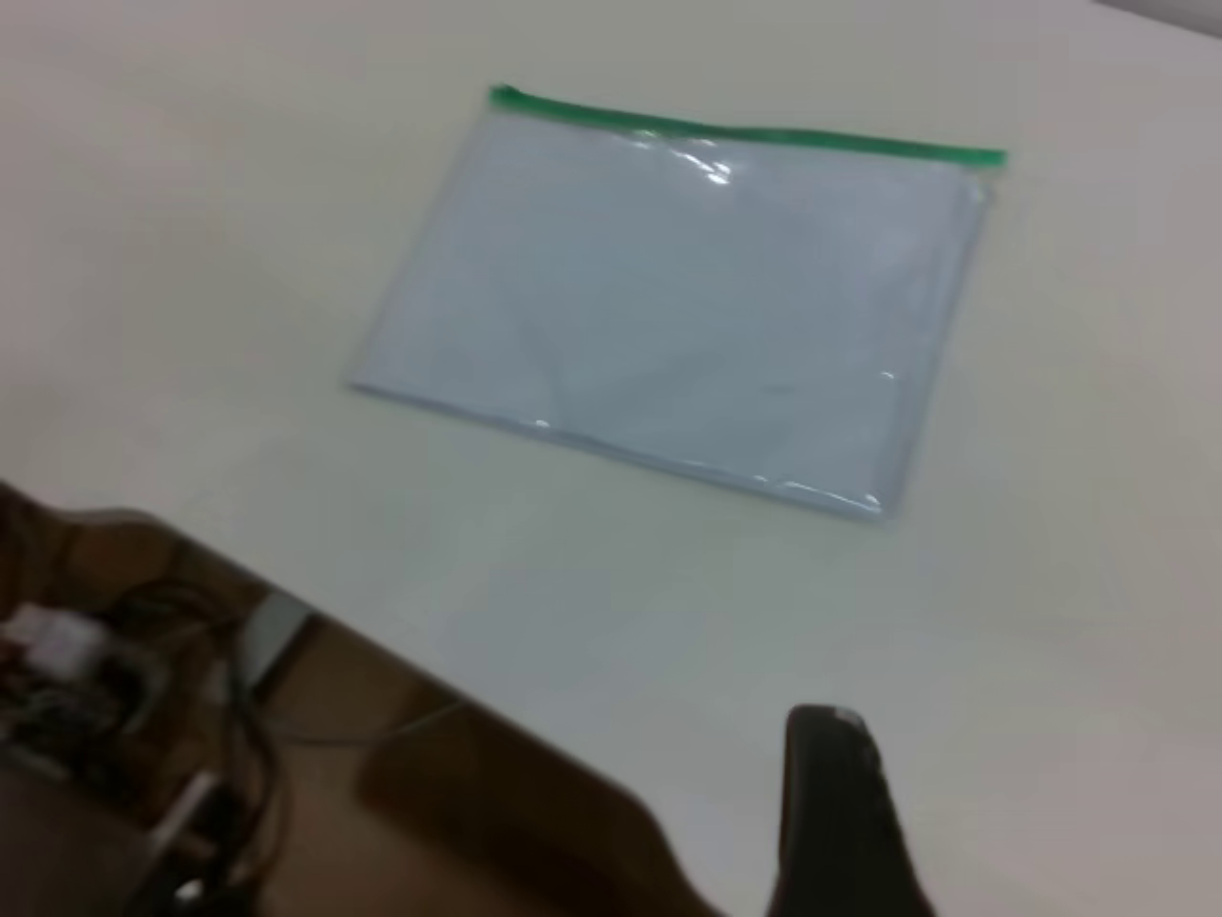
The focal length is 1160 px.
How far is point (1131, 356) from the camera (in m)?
0.597
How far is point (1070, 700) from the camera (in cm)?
52.5
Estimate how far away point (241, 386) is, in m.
0.664
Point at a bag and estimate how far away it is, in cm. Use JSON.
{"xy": [688, 287], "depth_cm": 65.2}
